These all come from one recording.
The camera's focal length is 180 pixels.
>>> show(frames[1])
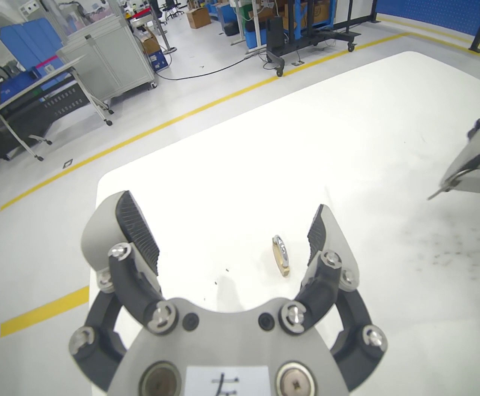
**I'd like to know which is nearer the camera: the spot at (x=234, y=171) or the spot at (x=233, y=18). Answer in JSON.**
{"value": "spot at (x=234, y=171)"}

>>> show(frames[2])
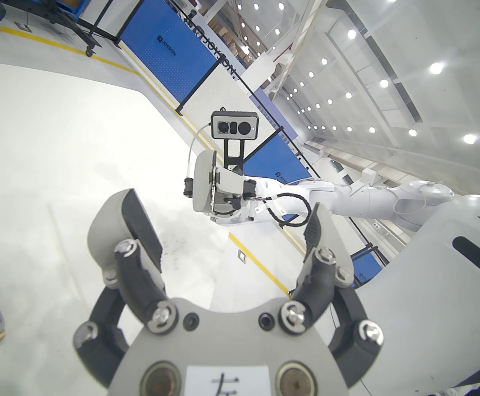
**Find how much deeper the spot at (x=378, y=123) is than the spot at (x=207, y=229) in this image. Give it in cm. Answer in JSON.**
{"value_cm": 492.6}

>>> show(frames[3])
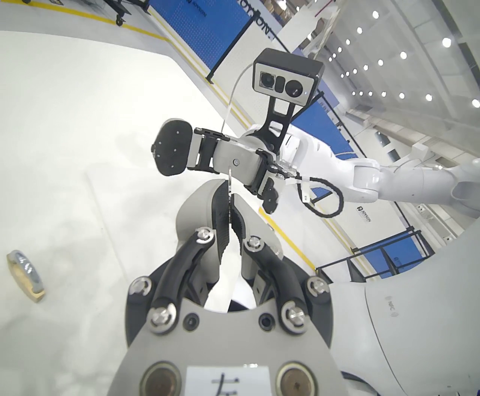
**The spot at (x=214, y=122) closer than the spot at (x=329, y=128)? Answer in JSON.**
{"value": true}

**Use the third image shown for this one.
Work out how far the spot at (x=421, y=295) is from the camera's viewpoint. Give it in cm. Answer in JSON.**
{"value_cm": 28.8}

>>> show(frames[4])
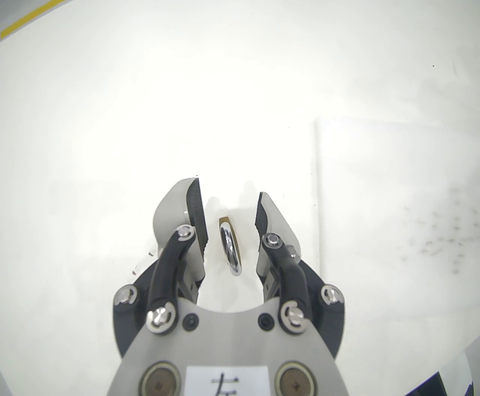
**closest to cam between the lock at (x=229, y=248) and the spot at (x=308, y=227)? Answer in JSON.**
{"value": "lock at (x=229, y=248)"}

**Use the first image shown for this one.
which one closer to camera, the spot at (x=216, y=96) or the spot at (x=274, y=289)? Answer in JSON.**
{"value": "spot at (x=274, y=289)"}

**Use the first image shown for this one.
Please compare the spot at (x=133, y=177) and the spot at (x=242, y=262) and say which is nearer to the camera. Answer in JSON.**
{"value": "spot at (x=242, y=262)"}

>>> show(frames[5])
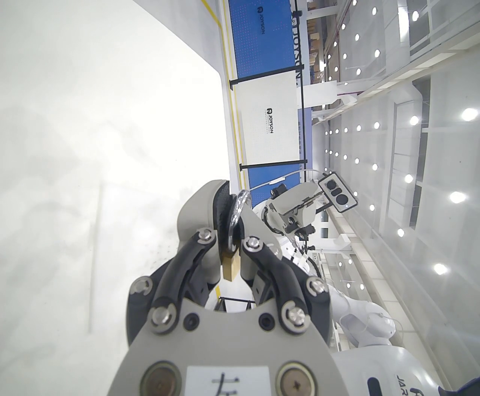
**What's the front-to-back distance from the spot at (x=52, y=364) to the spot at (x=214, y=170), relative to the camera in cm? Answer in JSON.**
{"value_cm": 45.2}

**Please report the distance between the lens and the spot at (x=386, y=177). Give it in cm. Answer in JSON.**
{"value_cm": 536.9}

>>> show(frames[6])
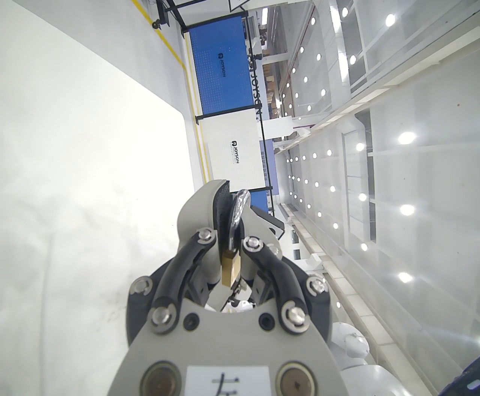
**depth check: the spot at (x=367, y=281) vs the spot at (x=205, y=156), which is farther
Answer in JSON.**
{"value": "spot at (x=367, y=281)"}

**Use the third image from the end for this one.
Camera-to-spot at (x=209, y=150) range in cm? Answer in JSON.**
{"value_cm": 18.2}

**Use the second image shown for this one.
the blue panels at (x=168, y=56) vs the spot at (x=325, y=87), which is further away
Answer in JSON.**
{"value": "spot at (x=325, y=87)"}

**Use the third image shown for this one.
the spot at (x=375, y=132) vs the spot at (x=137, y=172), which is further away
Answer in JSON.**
{"value": "spot at (x=375, y=132)"}

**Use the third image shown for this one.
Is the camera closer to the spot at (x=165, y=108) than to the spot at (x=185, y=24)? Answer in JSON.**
{"value": true}

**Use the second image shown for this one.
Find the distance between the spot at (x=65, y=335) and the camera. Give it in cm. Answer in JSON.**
{"value_cm": 17.1}

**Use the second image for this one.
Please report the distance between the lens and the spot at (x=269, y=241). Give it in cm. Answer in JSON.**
{"value_cm": 290.3}

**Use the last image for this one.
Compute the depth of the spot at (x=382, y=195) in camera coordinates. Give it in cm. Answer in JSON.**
{"value_cm": 472.5}

